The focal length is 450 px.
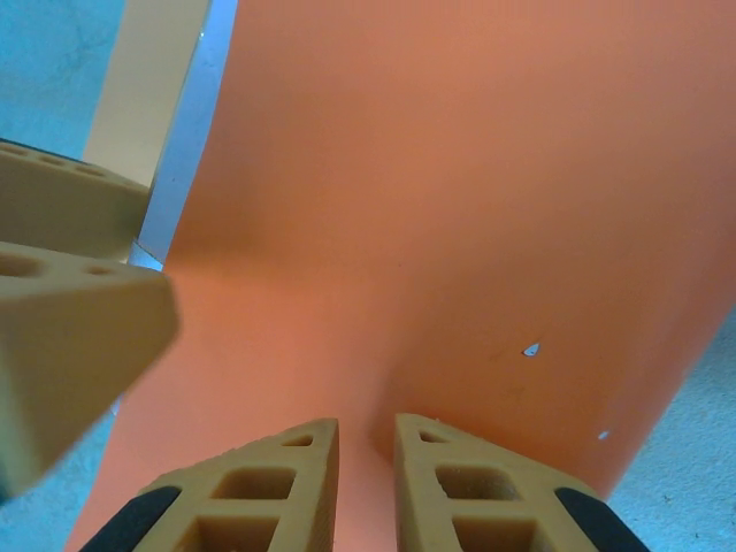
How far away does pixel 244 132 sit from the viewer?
0.417ft

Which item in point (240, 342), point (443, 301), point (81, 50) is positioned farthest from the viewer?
point (81, 50)

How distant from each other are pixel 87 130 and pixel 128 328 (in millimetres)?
315

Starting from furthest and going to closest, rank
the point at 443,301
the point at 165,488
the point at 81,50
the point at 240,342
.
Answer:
the point at 81,50 > the point at 240,342 > the point at 443,301 > the point at 165,488

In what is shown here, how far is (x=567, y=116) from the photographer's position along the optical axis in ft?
0.262

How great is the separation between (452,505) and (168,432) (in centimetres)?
10.9

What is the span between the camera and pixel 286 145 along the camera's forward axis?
0.118 metres

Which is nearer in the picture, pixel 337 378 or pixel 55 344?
pixel 55 344

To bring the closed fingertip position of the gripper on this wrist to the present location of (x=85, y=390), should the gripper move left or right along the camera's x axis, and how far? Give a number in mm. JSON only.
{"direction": "left", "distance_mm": 48}

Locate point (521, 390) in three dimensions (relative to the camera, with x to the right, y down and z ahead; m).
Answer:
(0.028, 0.021, 0.082)

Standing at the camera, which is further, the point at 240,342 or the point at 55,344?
the point at 240,342

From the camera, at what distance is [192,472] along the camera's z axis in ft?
0.226

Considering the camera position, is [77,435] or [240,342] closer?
[77,435]

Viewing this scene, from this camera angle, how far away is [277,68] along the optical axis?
4.79 inches

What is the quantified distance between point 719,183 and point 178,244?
0.134m

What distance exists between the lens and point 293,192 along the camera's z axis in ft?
0.376

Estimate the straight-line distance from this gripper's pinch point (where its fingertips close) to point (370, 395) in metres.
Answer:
0.009

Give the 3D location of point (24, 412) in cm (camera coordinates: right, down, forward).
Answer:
(-5.1, 2.1, 6.7)

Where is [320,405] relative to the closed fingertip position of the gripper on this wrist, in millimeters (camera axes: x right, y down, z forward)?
(-11, -3, 12)

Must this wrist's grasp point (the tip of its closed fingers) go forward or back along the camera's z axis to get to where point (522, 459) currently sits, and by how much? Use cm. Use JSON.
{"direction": "back", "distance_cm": 2.1}

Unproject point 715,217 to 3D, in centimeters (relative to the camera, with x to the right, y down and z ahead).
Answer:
(5.5, -0.9, 7.0)

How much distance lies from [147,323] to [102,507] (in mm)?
106

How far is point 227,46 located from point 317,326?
0.290 feet

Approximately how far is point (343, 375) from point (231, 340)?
0.125 feet

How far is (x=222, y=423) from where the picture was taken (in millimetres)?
126

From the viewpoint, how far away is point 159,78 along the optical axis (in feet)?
0.918

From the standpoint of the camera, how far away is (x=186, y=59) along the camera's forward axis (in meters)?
0.265
